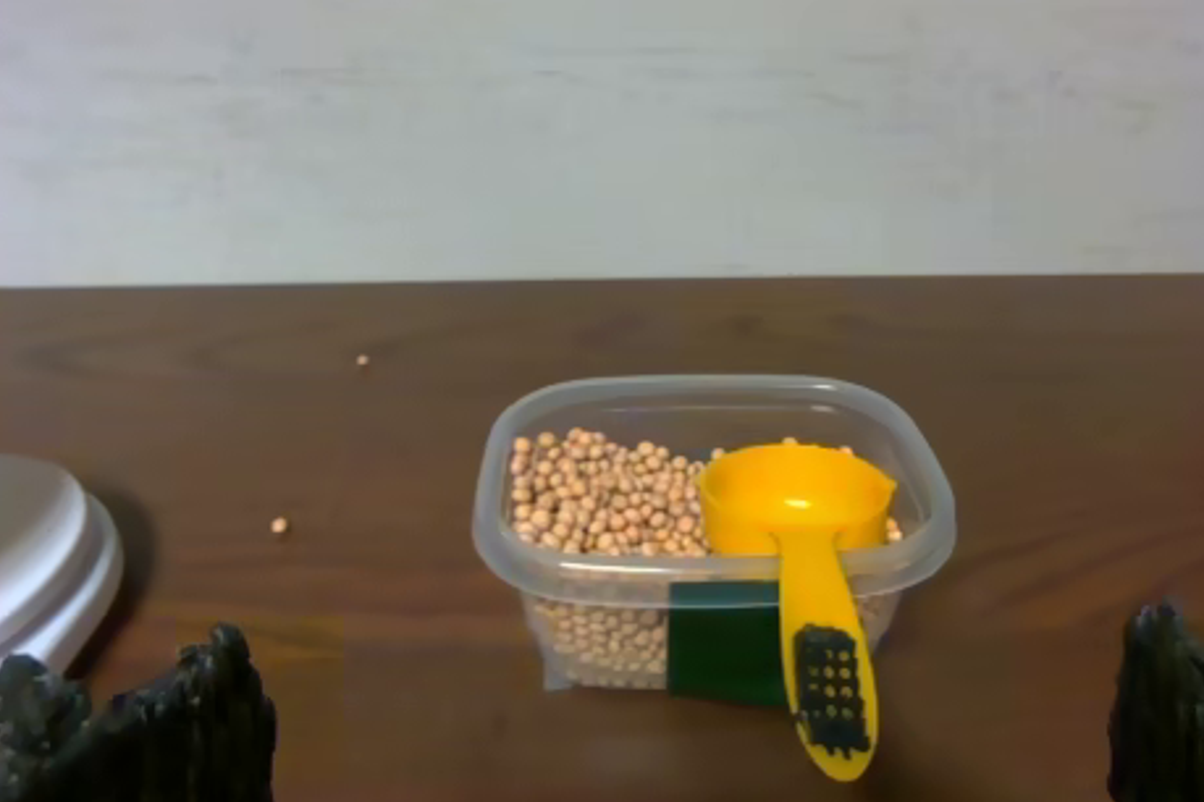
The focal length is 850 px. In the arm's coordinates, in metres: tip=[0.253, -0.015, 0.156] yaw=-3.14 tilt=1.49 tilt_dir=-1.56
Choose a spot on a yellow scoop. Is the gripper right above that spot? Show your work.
Yellow scoop: at (798, 496)
Where the gripper would land: below the image
Error right in the image ~ 0.045 m
Error up in the image ~ 0.196 m
Image right, in the arm's axes = (cos(yaw), sin(yaw)) = (cos(-3.14), sin(-3.14)) = (-1.000, -0.002)
Image up, in the arm's axes = (-sin(yaw), cos(yaw)) = (0.002, -1.000)
Move = error right * image right + error up * image up = 0.045 * (-1.000, -0.002) + 0.196 * (0.002, -1.000) = (-0.045, -0.196) m
Goal = tip + move = (0.253, -0.015) + (-0.045, -0.196) = (0.208, -0.211) m
Distance to move = sqrt((-0.045)**2 + (-0.196)**2) = 0.201 m
Lined up (within 0.02 m)? 0.201 >= 0.02, so no
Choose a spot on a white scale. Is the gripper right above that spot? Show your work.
White scale: at (24, 601)
Where the gripper would land: below the image
Error right in the image ~ -0.225 m
Error up in the image ~ 0.154 m
Image right, in the arm's axes = (cos(yaw), sin(yaw)) = (cos(-3.14), sin(-3.14)) = (-1.000, -0.002)
Image up, in the arm's axes = (-sin(yaw), cos(yaw)) = (0.002, -1.000)
Move = error right * image right + error up * image up = -0.225 * (-1.000, -0.002) + 0.154 * (0.002, -1.000) = (0.225, -0.154) m
Goal = tip + move = (0.253, -0.015) + (0.225, -0.154) = (0.478, -0.169) m
Distance to move = sqrt(0.225**2 + (-0.154)**2) = 0.273 m
Lined up (within 0.02 m)? 0.273 >= 0.02, so no
